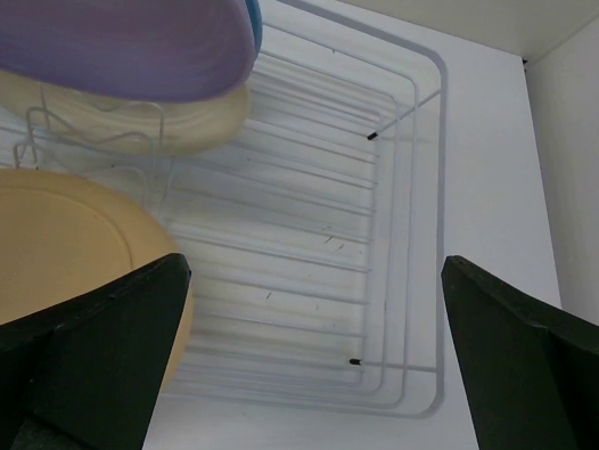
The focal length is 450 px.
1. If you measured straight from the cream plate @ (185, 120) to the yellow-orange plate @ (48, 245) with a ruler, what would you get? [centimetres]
14.1cm
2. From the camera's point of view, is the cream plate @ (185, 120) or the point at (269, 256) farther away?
the point at (269, 256)
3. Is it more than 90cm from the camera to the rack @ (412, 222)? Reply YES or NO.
NO
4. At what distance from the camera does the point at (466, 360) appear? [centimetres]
12.1cm
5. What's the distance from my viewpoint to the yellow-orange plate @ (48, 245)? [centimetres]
26.3cm
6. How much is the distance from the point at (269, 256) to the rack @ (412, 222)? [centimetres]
15.7cm
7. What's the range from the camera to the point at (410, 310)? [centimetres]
44.2cm
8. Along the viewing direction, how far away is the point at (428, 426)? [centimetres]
41.7cm
